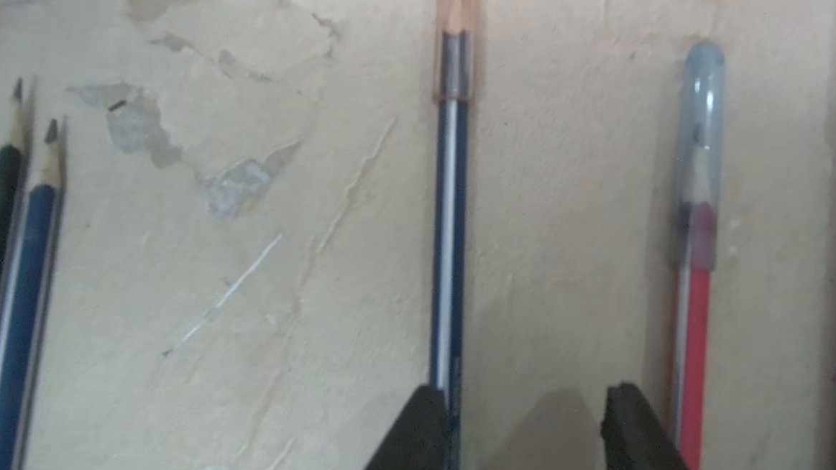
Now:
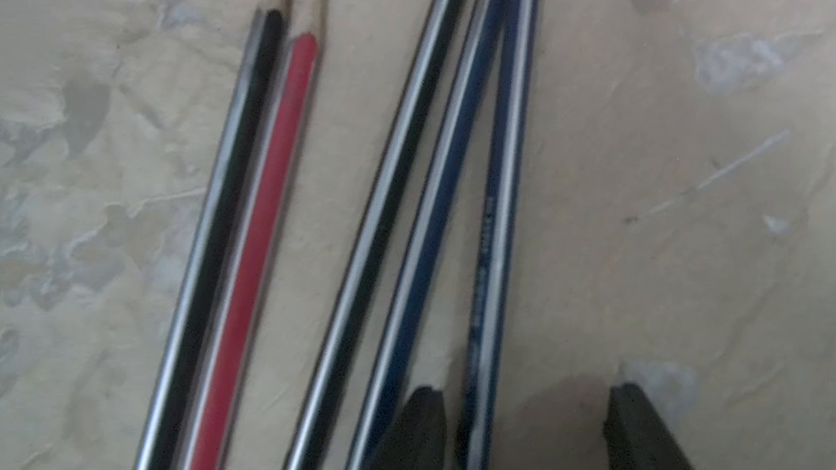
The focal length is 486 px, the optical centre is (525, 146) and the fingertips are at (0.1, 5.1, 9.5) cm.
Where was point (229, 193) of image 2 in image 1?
out of view
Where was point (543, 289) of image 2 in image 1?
[106, 437]
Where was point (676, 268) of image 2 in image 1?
[206, 383]
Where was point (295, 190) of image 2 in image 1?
out of view
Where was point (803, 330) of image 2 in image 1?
[305, 404]
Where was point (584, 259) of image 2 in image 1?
[135, 399]
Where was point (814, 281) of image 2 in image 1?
[309, 359]
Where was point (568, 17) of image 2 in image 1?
[106, 189]
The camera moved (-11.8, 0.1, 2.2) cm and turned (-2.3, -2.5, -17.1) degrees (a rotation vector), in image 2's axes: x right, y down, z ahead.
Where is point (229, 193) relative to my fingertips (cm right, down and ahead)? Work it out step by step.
Same point in image 1: out of view, so can't triangulate
Depth by eye ≈ 11.3 cm
Right of the camera = (x - centre x) · depth / focal length = (229 - 525) · 11.3 / 486 = -6.9 cm
Down from the camera = (y - centre y) · depth / focal length = (193 - 146) · 11.3 / 486 = 1.1 cm
Offset = (right, down, depth) - fingertips = (-6.9, 1.1, 11.3) - (0.1, 5.1, 9.5) = (-7.0, -4.0, 1.8) cm
If I closed now, would that point be between the fingertips? no
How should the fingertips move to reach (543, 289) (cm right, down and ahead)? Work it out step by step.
Same point in image 1: (106, 437)
Lens distortion: small
Without the rotation = (106, 437) rotated by (2.3, 2.5, 17.1) degrees = (89, 277)
Parallax in x = 89 - 543 = -454 px
Pixels from centre = 89 - 525 = -436 px
Depth = (focal length · move right - pixels from centre · move ahead) / parallax = (486 · (-11.8) - (-436) · 2.2) / (-454) = (-5734.8 - (-959.2)) / (-454) = -4775.6 / (-454) = 10.5 cm
Right of the camera ≈ 0.4 cm
Down from the camera ≈ 2.9 cm
Offset = (right, down, depth) - fingertips = (0.4, 2.9, 10.5) - (0.1, 5.1, 9.5) = (0.3, -2.2, 1.0) cm
If I closed now, would that point be between the fingertips? no
